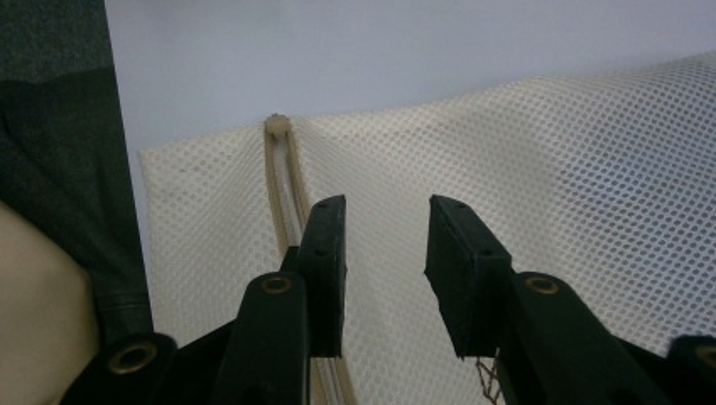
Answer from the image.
Question: How far is the drawstring @ (282, 169) from where the picture was taken, in cm? Answer in a sentence.
Answer: The drawstring @ (282, 169) lies at roughly 17.5 centimeters from the camera.

Question: I'm checking: the point at (161, 137) further than 40 centimeters from the camera? Reply YES or NO.
Answer: NO

Question: Is the point at (593, 43) farther from the camera than the point at (640, 181)? Reply YES or NO.
Answer: YES

Question: Say the depth of the point at (686, 135). Use cm. Answer in a sentence.
Answer: From the viewpoint of this photo, the point at (686, 135) is 18.8 centimeters away.

Question: Work out which of the point at (482, 286) and the point at (536, 257) is closer to the camera. Answer in a sentence.
Answer: In the depth comparison of the point at (482, 286) and the point at (536, 257), the closer one is the point at (482, 286).

Question: Compute the norm of the vector from the point at (640, 181) to the drawstring @ (282, 169). Use cm. Answer in a sentence.
Answer: Between the point at (640, 181) and the drawstring @ (282, 169), the distance is 17.7 centimeters.

Question: How far into the scene is the point at (688, 333), counting from the camera, in cm? Answer in a sentence.
Answer: The point at (688, 333) has a depth from the camera of 17.3 centimeters.

Question: Quick check: how far is the point at (688, 333) from the point at (161, 137), in cm? Answer in a sentence.
Answer: The 3D distance between the point at (688, 333) and the point at (161, 137) comes to 27.3 centimeters.

